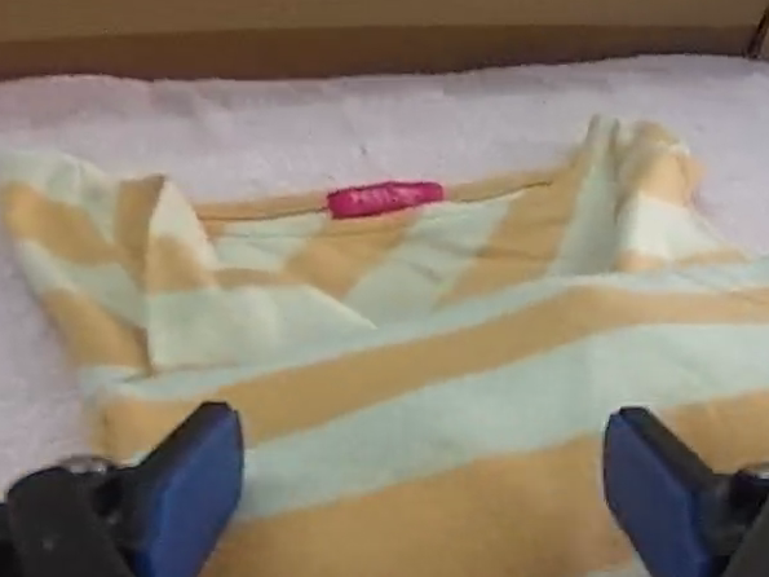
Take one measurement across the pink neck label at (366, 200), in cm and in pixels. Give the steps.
Real size ≈ 4.4 cm
Opposite edges: (323, 208), (443, 188)
Size in pixels = √((443 - 323)² + (208 - 188)²) = 122 px
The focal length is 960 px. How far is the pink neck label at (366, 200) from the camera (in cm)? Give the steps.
Depth = focal length · real size / size in pixels = 960 · 4.4 / 122 = 34.6 cm
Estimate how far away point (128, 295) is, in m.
0.251
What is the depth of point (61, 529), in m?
0.084
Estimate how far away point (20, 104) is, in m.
0.356
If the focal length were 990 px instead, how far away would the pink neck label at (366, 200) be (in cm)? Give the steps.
Depth = focal length · real size / size in pixels = 990 · 4.4 / 122 = 35.7 cm
